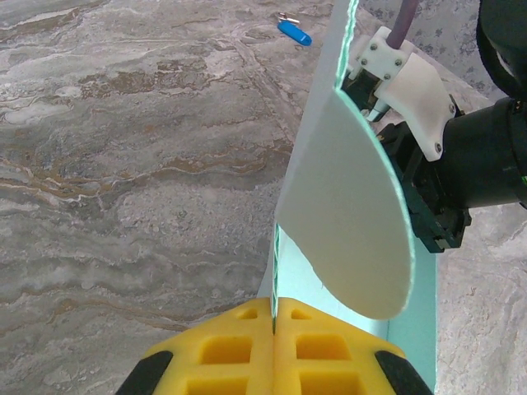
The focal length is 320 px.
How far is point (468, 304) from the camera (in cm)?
27.3
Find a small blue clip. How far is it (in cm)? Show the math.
Location: (286, 26)
Edges: (279, 22), (310, 43)
Span in pixels = √((310 - 279)² + (43 - 22)²) = 37 px
Actual span ≈ 4.7 cm
Distance from the camera = focal length × actual span / span in pixels = 320 × 4.7 / 37 = 40.6 cm
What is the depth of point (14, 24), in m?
0.264
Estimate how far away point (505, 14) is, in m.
0.108
